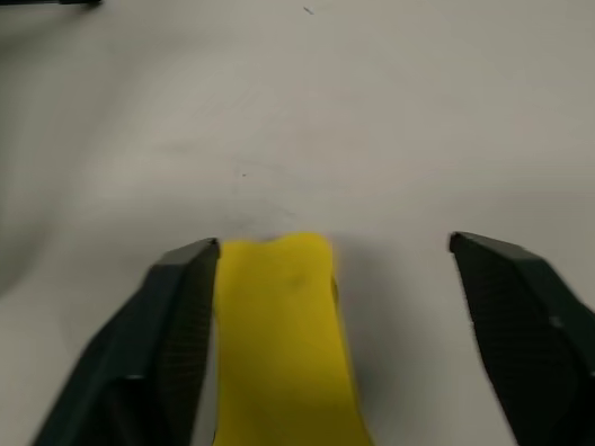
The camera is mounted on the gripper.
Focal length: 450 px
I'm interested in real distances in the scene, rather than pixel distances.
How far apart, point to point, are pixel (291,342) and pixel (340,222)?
2 inches
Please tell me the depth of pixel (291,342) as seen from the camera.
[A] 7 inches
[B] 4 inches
[B]
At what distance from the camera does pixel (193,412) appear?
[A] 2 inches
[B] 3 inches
[B]
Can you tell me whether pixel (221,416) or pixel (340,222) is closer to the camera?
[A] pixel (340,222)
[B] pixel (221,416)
[B]
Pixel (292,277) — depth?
5 inches
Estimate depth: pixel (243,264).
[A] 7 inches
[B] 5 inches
[B]
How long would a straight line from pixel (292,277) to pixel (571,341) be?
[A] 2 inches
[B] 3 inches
[B]
